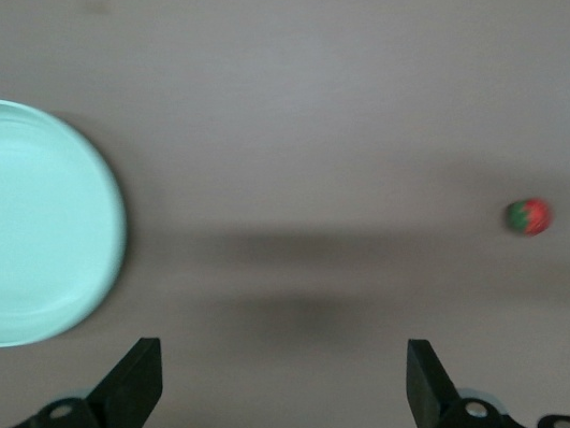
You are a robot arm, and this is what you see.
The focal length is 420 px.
Prompt: How far is the mint-green plate @ column 28, row 261 displaced sideways from the gripper fingers?
Options: left by 23.0 centimetres | right by 23.0 centimetres
Response: left by 23.0 centimetres

Prompt: How much does the wrist need to advance for the fingertips to be even with the mint-green plate @ column 28, row 261?
Options: 10.6 centimetres | 18.5 centimetres
Response: 18.5 centimetres

